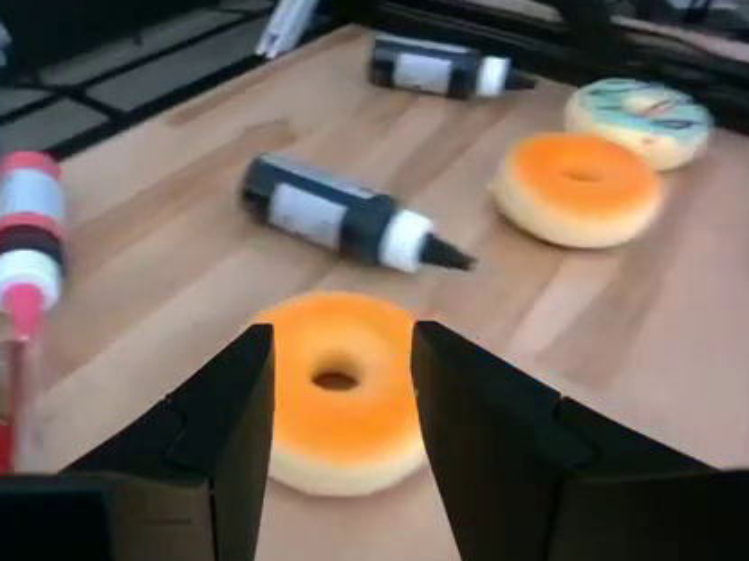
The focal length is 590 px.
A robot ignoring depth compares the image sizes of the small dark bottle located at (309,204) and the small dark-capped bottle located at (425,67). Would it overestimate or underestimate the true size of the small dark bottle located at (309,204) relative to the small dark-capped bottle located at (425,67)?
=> overestimate
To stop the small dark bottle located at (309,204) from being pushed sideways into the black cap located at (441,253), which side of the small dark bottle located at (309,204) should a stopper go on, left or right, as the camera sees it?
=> right
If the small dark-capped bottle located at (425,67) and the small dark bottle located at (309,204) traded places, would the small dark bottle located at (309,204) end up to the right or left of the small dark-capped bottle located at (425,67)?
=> right
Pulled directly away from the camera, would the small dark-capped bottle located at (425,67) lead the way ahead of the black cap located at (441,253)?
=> yes
